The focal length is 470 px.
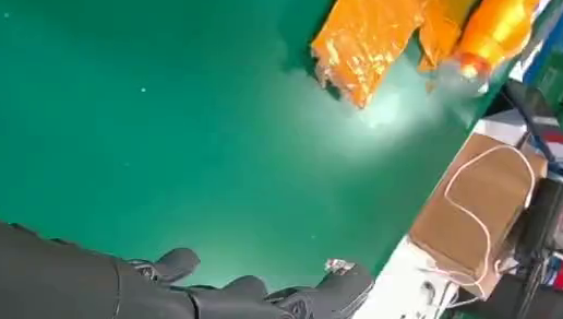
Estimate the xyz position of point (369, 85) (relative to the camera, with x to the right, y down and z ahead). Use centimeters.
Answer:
(8.9, -7.5, 48.9)

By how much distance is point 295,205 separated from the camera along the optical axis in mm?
497

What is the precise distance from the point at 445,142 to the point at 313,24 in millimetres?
401

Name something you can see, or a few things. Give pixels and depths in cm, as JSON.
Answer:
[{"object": "sheet", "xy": [368, 30], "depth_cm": 44.7}]

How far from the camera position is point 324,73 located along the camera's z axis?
427 mm

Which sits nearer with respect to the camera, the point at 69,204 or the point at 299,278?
the point at 69,204

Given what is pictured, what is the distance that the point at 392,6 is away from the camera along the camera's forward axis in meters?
0.46

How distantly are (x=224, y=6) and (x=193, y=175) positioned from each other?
0.425 ft

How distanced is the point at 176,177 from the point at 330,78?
0.556ft

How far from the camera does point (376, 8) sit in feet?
1.46

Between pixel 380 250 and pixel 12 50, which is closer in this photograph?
pixel 12 50

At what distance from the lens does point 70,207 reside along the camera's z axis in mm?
301

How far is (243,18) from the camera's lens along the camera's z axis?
0.35 metres

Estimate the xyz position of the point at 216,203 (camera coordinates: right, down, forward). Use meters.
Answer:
(-0.056, 0.038, 0.404)

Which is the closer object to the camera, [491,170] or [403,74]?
[403,74]

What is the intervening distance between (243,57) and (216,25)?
38 mm

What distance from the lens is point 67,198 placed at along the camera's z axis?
11.66 inches

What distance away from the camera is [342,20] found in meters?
0.41
